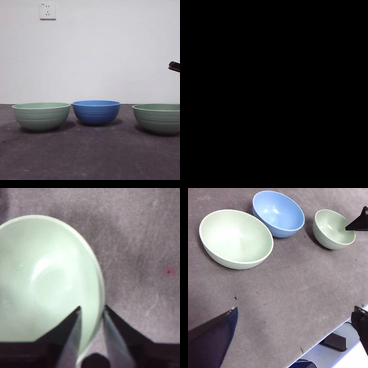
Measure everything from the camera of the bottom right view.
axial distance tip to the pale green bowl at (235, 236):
11.0 inches
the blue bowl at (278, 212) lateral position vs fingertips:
Left by 2.0 inches
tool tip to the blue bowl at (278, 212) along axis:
16.2 inches
